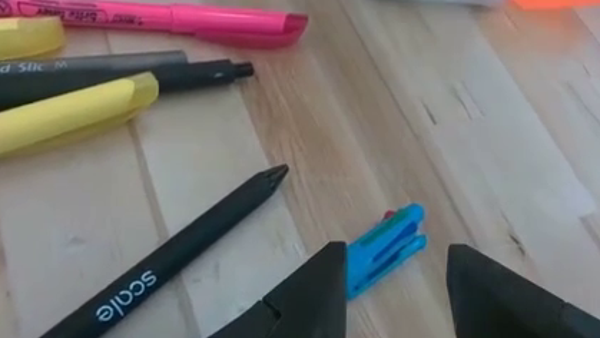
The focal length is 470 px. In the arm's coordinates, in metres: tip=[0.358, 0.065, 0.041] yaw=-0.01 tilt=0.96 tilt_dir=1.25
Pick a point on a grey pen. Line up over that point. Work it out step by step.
Grey pen: at (53, 69)
Going straight down, the gripper lands at: (310, 321)
Gap right in the image ≈ -0.099 m
Gap up in the image ≈ 0.072 m
Image right, in the arm's axes = (cos(yaw), sin(yaw)) = (cos(-0.01), sin(-0.01)) = (1.000, -0.010)
Image up, in the arm's axes = (-sin(yaw), cos(yaw)) = (0.010, 1.000)
Move = gap right · image right + gap up · image up = -0.099 · (1.000, -0.010) + 0.072 · (0.010, 1.000) = (-0.098, 0.073) m
Goal = tip + move = (0.358, 0.065) + (-0.098, 0.073) = (0.260, 0.138) m
Distance to move = √((-0.098)² + 0.073²) = 0.122 m
Lined up before moving (within 0.02 m)? 0.122 ≥ 0.02, so no
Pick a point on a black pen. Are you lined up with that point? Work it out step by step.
Black pen: at (168, 271)
Going straight down, the gripper lands at: (310, 321)
Gap right in the image ≈ -0.049 m
Gap up in the image ≈ 0.009 m
Image right, in the arm's axes = (cos(yaw), sin(yaw)) = (cos(-0.01), sin(-0.01)) = (1.000, -0.010)
Image up, in the arm's axes = (-sin(yaw), cos(yaw)) = (0.010, 1.000)
Move = gap right · image right + gap up · image up = -0.049 · (1.000, -0.010) + 0.009 · (0.010, 1.000) = (-0.049, 0.009) m
Goal = tip + move = (0.358, 0.065) + (-0.049, 0.009) = (0.309, 0.074) m
Distance to move = √((-0.049)² + 0.009²) = 0.050 m
Lined up (within 0.02 m)? 0.050 ≥ 0.02, so no
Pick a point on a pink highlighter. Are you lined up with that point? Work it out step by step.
Pink highlighter: at (125, 16)
Going straight down, the gripper lands at: (310, 321)
Gap right in the image ≈ -0.085 m
Gap up in the image ≈ 0.108 m
Image right, in the arm's axes = (cos(yaw), sin(yaw)) = (cos(-0.01), sin(-0.01)) = (1.000, -0.010)
Image up, in the arm's axes = (-sin(yaw), cos(yaw)) = (0.010, 1.000)
Move = gap right · image right + gap up · image up = -0.085 · (1.000, -0.010) + 0.108 · (0.010, 1.000) = (-0.084, 0.109) m
Goal = tip + move = (0.358, 0.065) + (-0.084, 0.109) = (0.274, 0.174) m
Distance to move = √((-0.084)² + 0.109²) = 0.138 m
Lined up (within 0.02 m)? 0.138 ≥ 0.02, so no
